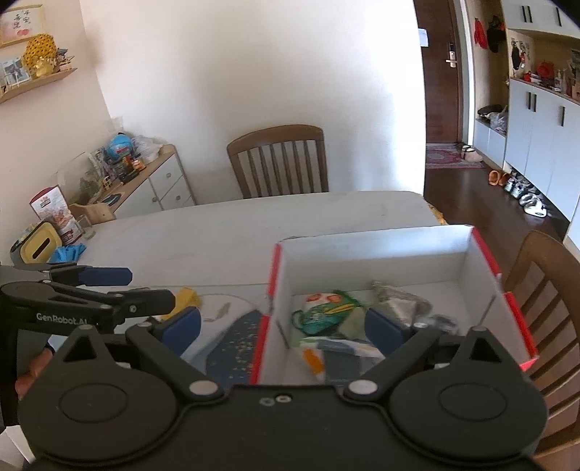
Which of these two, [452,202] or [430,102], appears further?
[430,102]

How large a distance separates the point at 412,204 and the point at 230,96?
986 mm

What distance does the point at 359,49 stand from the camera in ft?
2.978

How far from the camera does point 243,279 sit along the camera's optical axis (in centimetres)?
47.6

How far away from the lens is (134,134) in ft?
4.058

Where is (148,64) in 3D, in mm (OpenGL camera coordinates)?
(-673, 906, -984)

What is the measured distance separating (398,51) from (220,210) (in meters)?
1.034

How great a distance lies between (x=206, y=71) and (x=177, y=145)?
0.428m

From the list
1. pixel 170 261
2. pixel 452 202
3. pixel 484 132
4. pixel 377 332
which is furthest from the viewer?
pixel 484 132

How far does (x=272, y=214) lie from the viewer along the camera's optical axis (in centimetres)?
62.5

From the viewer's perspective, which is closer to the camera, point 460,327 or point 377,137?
point 460,327

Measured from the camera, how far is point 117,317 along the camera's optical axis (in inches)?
5.40

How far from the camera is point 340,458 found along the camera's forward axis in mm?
37

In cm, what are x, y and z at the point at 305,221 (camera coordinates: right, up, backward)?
(4.4, 5.7, -57.8)

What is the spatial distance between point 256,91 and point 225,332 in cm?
109.1

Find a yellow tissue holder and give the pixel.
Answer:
[36,246]

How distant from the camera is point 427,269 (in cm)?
36.2

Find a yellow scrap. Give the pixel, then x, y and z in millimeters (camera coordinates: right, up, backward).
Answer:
(187, 297), at (-162, -83, -423)

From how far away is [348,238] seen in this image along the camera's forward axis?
34.7 centimetres
